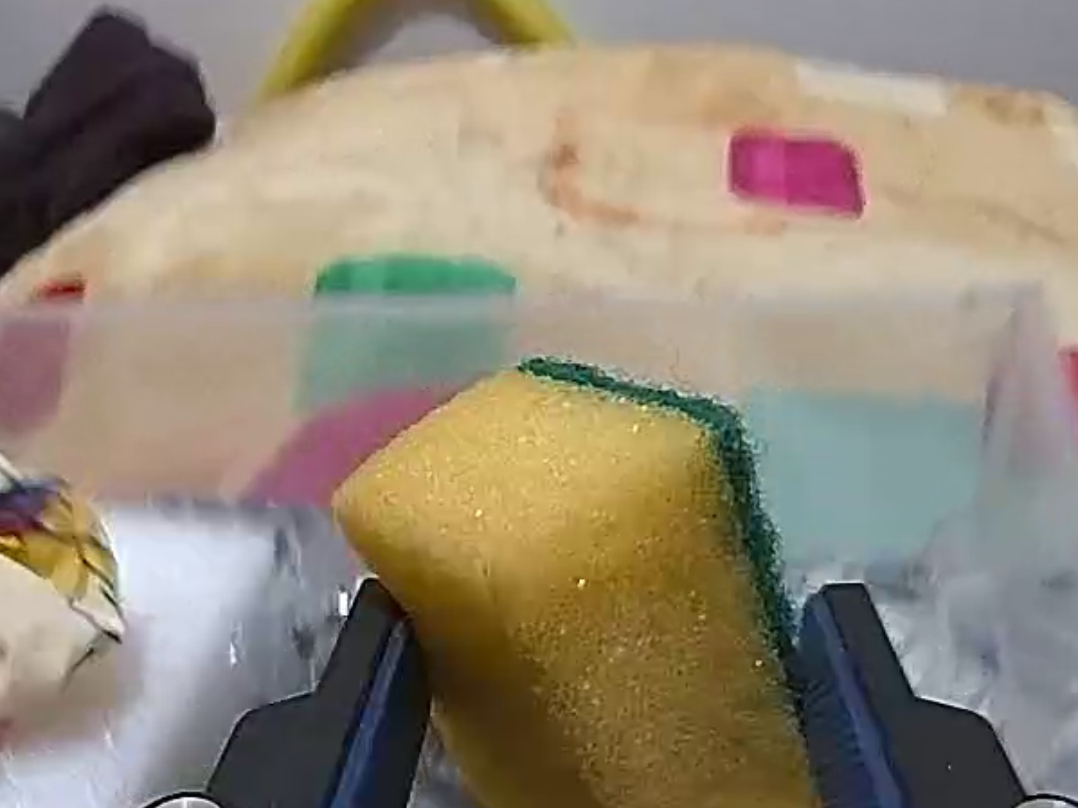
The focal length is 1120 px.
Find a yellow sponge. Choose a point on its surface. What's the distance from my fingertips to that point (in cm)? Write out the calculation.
Where the fingertips would meet: at (613, 658), depth: about 12.9 cm
Yellow sponge: at (567, 531), depth: about 9.5 cm
Forward = object depth - fingertip depth = 9.5 - 12.9 = -3.4 cm
Right of the fingertips: about -0.4 cm
Down from the fingertips: about -2.1 cm
Distance = sqrt(forward^2 + right^2 + down^2) = sqrt((-3.4)^2 + (-0.4)^2 + (-2.1)^2) = 4.0 cm
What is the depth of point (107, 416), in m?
0.242
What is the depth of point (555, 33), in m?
1.471
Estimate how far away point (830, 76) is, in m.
0.819
